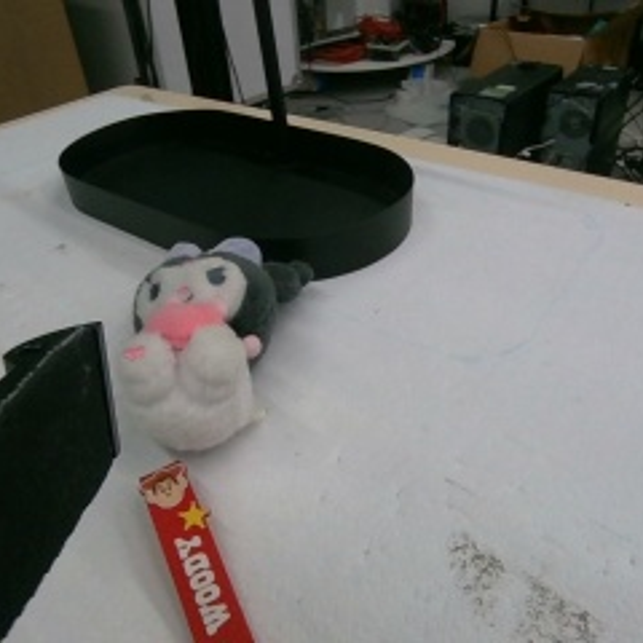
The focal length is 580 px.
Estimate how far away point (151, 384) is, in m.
0.208
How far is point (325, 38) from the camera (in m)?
2.818
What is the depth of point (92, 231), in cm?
40.6
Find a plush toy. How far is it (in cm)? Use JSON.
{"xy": [210, 296], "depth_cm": 24.5}
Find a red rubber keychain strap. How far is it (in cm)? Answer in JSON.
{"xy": [215, 614], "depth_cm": 17.9}
